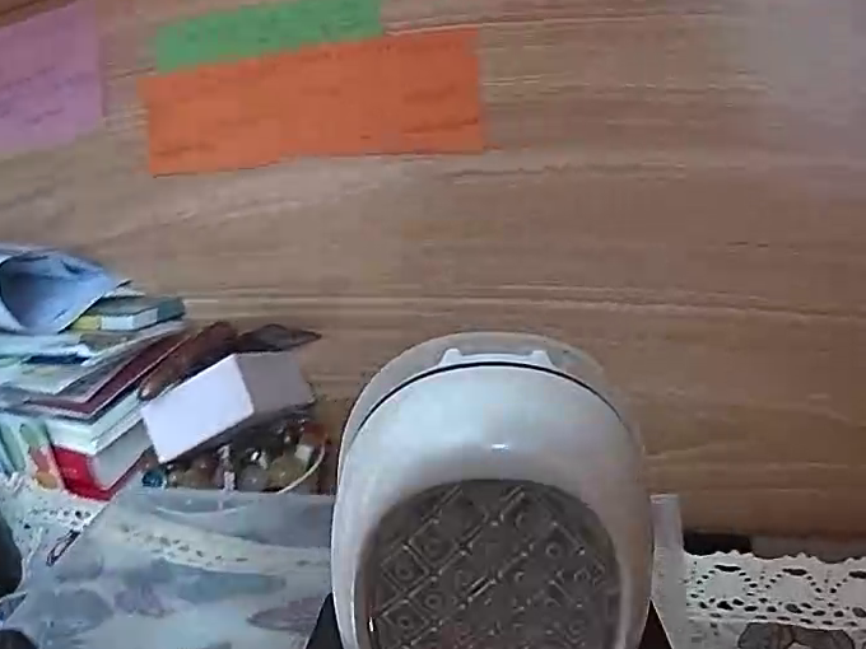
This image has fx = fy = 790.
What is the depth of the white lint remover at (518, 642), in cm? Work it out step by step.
Actual size ~ 3.8 cm
Opposite edges: (343, 642), (638, 642)
Apparent size = 638 - 343 = 295 px
Depth = focal length * actual size / apparent size = 790 * 3.8 / 295 = 10.2 cm
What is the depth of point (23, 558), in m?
0.418
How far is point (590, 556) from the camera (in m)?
0.098
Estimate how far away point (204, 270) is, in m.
0.448
